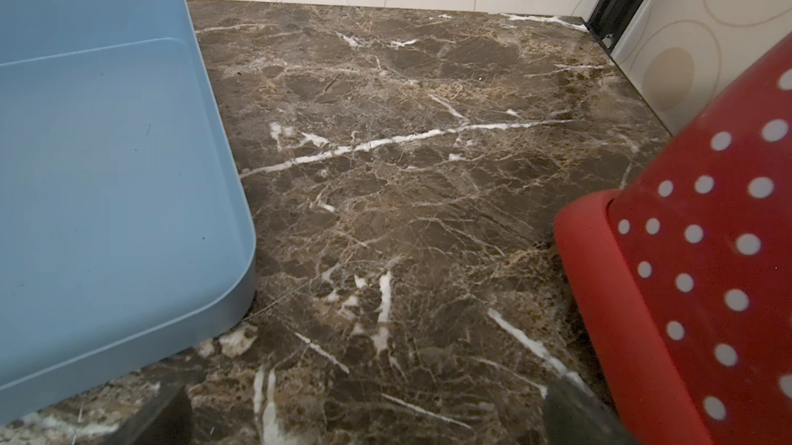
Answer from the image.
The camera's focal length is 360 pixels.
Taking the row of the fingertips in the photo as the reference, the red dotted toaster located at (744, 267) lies above it.
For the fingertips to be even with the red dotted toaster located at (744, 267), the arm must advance 3.1cm.
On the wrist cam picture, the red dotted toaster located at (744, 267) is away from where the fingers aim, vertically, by 1.8cm up.
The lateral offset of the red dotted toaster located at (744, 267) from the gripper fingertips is 11.9cm right.
